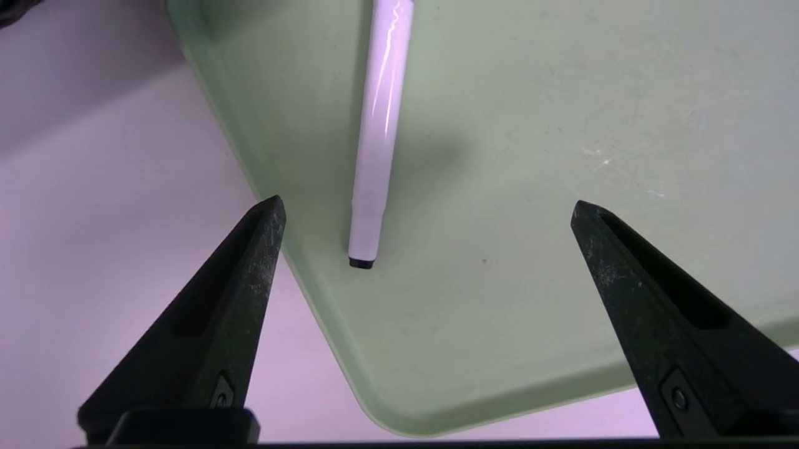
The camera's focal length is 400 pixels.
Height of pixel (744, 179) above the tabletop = 0 millimetres
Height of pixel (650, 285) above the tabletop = 109 millimetres
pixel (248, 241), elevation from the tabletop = 100 millimetres
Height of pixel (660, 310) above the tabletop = 115 millimetres
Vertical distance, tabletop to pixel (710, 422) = 132 millimetres
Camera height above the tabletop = 192 millimetres
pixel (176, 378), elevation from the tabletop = 140 millimetres
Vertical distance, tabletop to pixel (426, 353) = 0 millimetres
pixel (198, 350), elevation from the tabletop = 134 millimetres
